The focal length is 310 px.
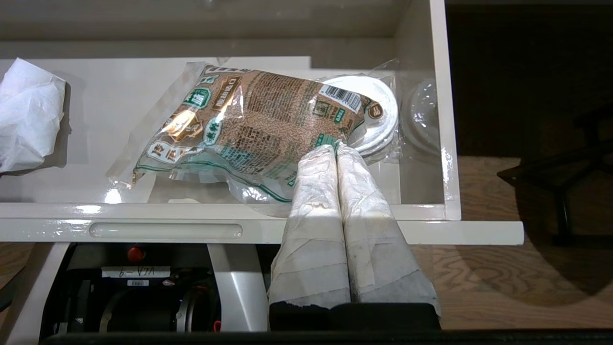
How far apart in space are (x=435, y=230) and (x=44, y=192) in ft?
1.242

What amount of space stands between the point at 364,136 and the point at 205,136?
0.144 metres

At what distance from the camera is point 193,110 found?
0.272 meters

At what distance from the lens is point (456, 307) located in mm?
762

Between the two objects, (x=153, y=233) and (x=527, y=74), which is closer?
(x=153, y=233)

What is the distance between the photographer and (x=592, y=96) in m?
0.833

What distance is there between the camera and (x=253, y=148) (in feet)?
0.887

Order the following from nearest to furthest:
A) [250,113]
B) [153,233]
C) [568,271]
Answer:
[153,233]
[250,113]
[568,271]

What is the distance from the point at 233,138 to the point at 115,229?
11.4cm

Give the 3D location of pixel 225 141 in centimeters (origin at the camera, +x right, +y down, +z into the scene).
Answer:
(-7.1, -2.9, 27.0)

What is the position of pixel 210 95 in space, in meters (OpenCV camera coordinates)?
(-0.085, -0.070, 0.274)

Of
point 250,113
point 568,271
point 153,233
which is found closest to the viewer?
point 153,233

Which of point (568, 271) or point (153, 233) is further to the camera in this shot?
point (568, 271)

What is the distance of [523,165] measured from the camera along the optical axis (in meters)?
0.782

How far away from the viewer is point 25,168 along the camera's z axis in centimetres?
30.7

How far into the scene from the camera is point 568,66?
84.8cm

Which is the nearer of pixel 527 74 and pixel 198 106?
pixel 198 106

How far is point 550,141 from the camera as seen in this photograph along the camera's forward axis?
816mm

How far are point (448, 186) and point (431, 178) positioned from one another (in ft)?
0.071

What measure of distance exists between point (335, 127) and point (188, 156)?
126mm

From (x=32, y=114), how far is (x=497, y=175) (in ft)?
2.997

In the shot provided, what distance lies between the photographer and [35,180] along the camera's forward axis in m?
0.325

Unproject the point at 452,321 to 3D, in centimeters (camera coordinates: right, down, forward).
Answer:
(35.6, 35.9, 75.8)
